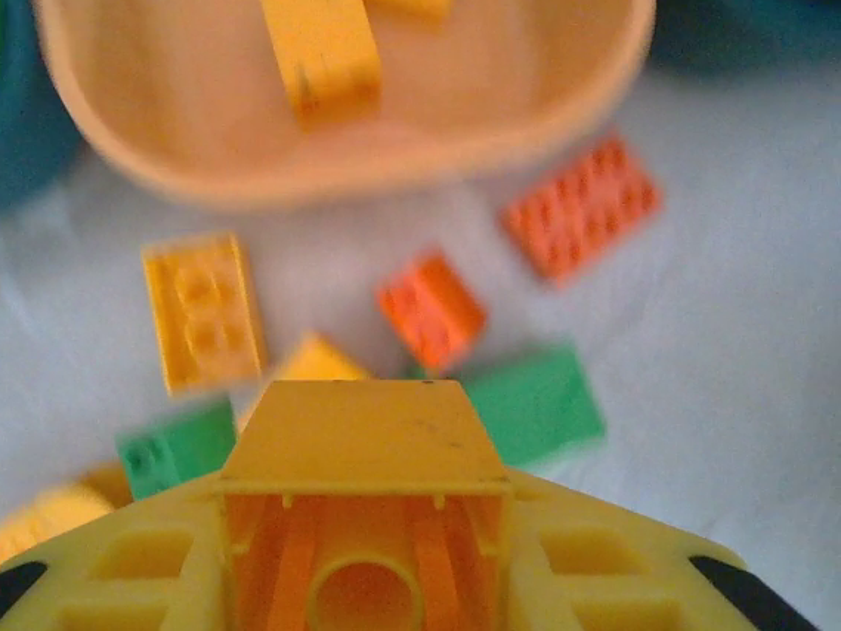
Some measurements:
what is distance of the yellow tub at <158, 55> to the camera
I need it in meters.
Around 0.212 m

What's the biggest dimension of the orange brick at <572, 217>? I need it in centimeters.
Around 4.9 cm

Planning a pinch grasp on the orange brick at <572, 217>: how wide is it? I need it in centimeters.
Around 3.0 cm

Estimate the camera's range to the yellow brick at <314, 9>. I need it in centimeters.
Around 18.5 cm

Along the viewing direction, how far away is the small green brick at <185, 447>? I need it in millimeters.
Around 186 mm

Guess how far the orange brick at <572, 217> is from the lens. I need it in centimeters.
Around 19.7 cm

